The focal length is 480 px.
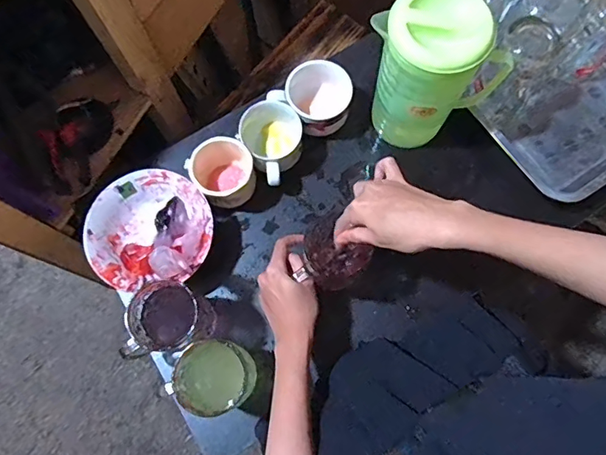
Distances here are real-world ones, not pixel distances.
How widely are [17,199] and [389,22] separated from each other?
1.769 feet

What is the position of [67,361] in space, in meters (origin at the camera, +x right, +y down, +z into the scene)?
(-0.651, 0.371, 1.325)

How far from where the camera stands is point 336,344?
1.948 feet

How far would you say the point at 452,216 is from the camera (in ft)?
1.355

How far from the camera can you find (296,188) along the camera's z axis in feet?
2.167

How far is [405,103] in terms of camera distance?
572 millimetres

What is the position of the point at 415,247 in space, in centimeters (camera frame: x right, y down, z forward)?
(9.9, 1.7, 42.2)

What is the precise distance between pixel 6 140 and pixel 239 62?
17.83 inches

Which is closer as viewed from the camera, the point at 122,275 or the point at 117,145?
the point at 122,275

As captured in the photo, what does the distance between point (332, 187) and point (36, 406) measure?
3.672 ft

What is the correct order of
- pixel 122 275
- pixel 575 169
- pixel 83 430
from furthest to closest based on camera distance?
pixel 83 430
pixel 575 169
pixel 122 275

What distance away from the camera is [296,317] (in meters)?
0.519

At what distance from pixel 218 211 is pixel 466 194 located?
1.149ft

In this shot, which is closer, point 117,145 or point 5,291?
point 117,145

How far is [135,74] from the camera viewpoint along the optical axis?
692 millimetres

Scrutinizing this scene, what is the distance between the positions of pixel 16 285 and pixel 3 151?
2.773 feet

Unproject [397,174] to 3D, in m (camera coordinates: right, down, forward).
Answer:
(0.093, -0.053, 0.474)

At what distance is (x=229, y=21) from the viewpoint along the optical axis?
2.995ft

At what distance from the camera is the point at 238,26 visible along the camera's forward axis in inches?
37.23

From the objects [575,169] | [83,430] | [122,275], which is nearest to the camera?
[122,275]

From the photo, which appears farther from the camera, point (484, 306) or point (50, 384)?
point (50, 384)

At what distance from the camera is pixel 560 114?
2.261ft

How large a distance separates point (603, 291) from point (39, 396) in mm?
1377
